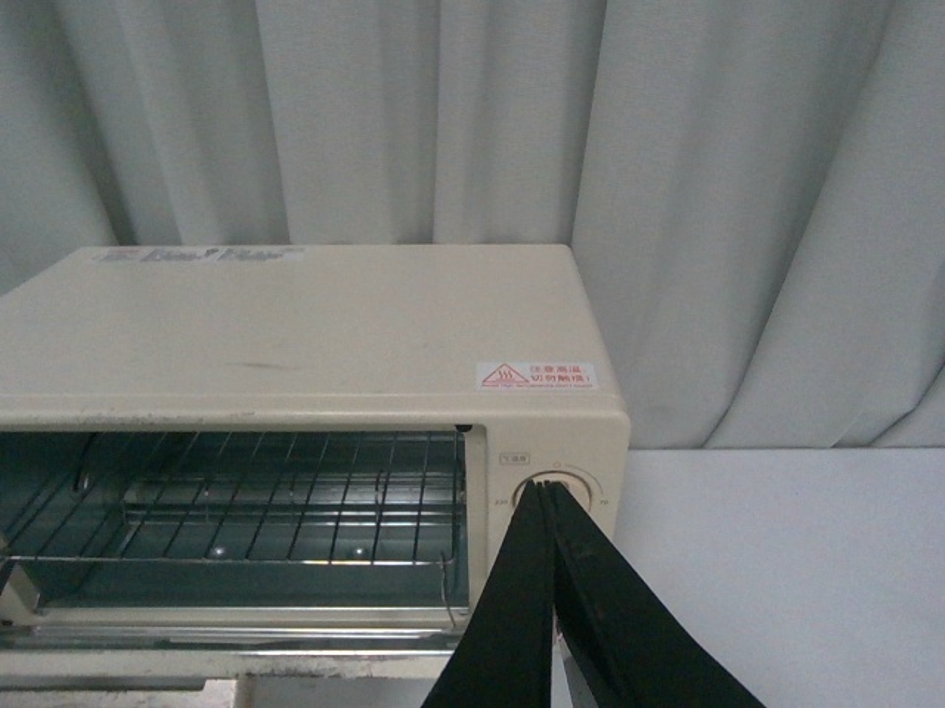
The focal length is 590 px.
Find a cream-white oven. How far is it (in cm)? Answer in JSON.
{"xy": [399, 384], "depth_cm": 26.9}
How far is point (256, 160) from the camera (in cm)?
39.8
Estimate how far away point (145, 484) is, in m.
0.43
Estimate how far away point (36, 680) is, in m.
0.33
